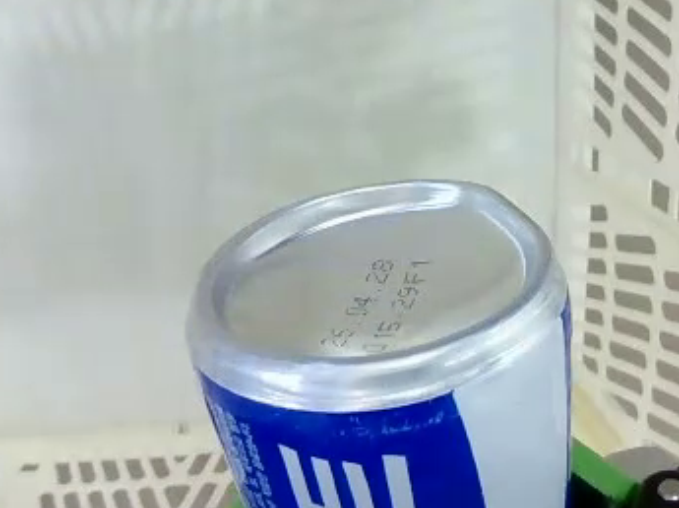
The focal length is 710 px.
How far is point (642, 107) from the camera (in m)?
0.235
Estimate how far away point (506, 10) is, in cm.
27.8
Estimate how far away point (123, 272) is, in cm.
28.7
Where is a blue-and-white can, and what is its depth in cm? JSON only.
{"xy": [378, 331], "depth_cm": 8.6}
